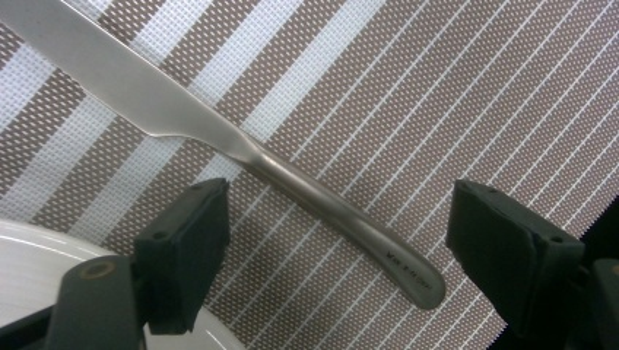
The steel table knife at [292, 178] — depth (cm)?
Around 12.3 cm.
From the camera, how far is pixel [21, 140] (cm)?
Looks like 10.6 cm.
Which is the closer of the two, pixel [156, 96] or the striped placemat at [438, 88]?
The nearer one is pixel [156, 96].
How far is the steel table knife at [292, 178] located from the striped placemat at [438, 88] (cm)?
7.3 cm
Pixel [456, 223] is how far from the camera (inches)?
3.7 in or so.
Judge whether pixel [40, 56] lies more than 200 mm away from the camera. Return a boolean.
False
